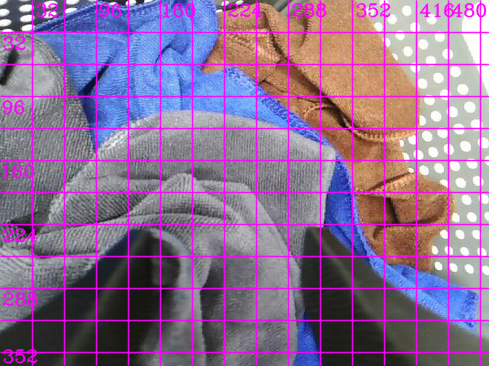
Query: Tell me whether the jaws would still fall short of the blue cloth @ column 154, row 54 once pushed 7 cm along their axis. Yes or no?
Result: yes
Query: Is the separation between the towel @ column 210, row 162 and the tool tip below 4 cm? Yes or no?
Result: no
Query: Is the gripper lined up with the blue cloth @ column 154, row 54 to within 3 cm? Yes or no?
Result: no
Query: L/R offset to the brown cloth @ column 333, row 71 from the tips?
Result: 6 cm right
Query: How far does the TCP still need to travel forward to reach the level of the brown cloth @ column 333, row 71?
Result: 13 cm
